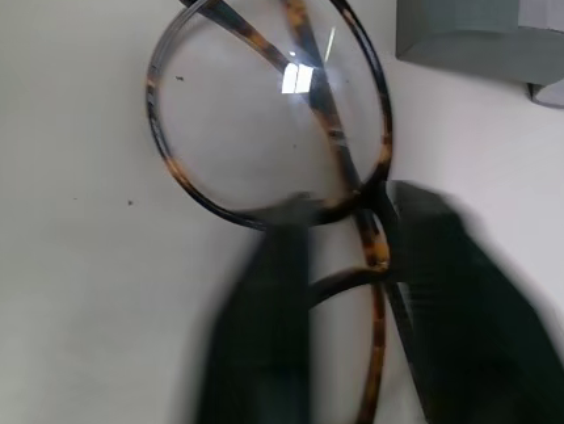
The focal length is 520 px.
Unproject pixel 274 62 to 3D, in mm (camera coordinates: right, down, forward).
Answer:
(-2, -34, 116)

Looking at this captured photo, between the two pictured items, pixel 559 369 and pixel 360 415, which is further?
pixel 360 415

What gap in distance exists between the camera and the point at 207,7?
109 mm

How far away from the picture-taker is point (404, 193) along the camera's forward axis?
8.8 centimetres

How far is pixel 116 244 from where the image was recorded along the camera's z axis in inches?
3.92

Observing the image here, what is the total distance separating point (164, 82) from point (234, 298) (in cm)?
5.3

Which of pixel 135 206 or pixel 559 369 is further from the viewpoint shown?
pixel 135 206

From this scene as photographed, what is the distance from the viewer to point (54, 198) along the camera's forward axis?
96 millimetres

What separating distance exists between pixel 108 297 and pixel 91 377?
0.047 ft

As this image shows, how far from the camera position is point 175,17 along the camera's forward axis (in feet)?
0.347

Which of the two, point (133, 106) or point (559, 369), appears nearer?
point (559, 369)

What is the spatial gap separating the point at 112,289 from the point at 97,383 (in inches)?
0.67

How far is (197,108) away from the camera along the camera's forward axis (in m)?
0.108

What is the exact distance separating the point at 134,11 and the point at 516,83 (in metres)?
0.113

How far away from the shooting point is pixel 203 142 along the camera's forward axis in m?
0.108

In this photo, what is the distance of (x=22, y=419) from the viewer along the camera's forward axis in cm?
9.3

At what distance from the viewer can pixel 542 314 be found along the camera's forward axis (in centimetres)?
7.0

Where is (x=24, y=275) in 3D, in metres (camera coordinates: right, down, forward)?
(-0.046, 0.011, 0.094)

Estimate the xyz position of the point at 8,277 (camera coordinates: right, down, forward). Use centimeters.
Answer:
(-4.8, 1.1, 9.3)

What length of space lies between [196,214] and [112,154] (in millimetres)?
20
